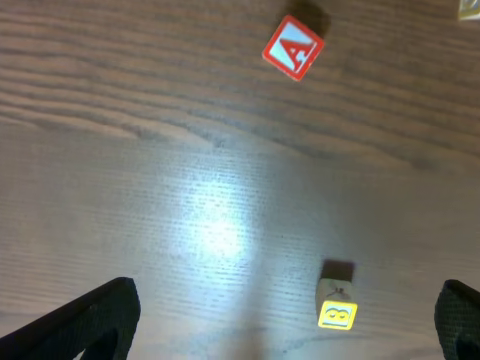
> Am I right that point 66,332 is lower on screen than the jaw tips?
Yes.
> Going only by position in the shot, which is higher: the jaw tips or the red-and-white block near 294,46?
The red-and-white block near 294,46.
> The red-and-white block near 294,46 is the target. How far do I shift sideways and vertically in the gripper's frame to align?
Right: 0.007 m / up: 0.058 m.
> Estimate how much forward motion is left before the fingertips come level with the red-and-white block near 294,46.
Roughly 0.150 m.
